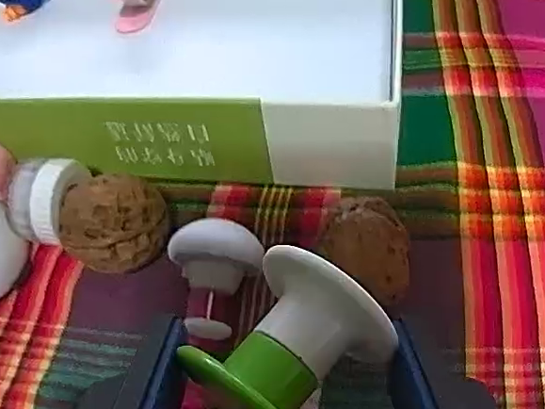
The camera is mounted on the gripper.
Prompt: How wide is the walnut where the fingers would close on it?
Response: 0.032 m

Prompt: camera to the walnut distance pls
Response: 0.150 m

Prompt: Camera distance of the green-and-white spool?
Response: 0.104 m

